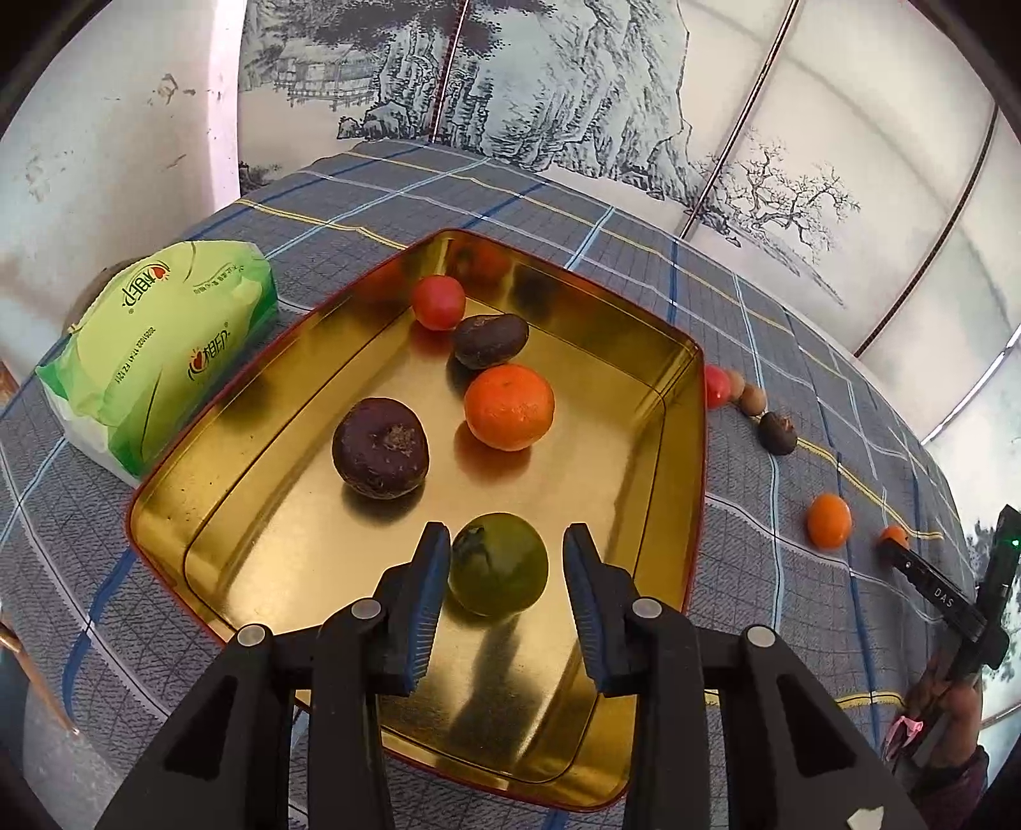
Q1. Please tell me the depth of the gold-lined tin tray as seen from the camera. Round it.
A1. ~5 in

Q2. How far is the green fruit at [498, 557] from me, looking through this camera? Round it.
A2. ~5 in

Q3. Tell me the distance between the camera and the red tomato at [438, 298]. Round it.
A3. ~8 in

